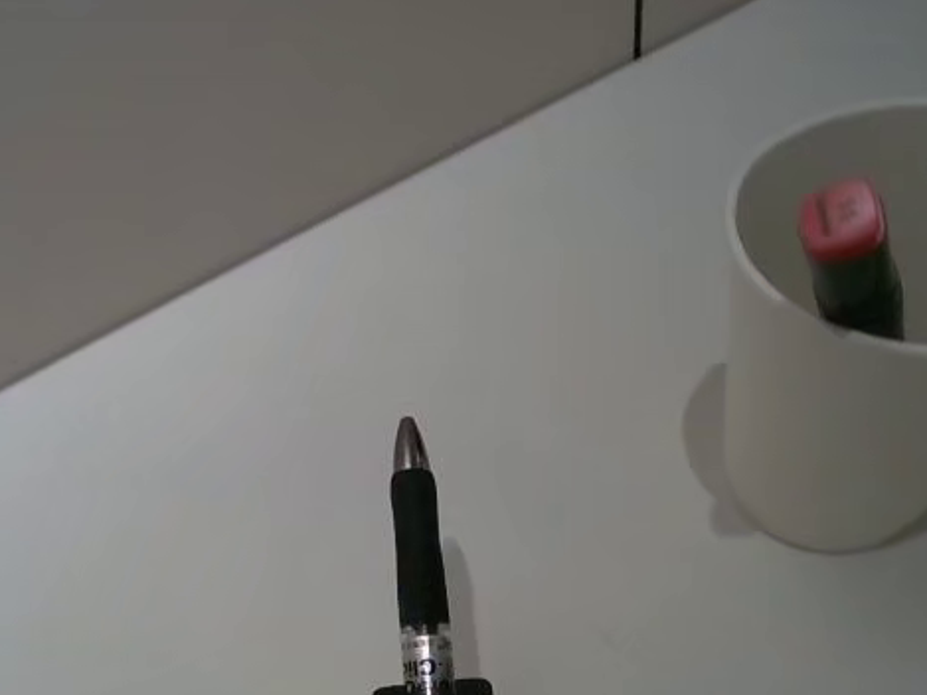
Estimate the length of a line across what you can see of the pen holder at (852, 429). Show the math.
Physical span ≈ 12.4 cm
Edge pixels: (876, 105), (876, 543)
Span in the image = 543 - 105 = 438 px
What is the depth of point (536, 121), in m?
0.41
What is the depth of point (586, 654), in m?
0.24
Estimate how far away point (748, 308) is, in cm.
18.0
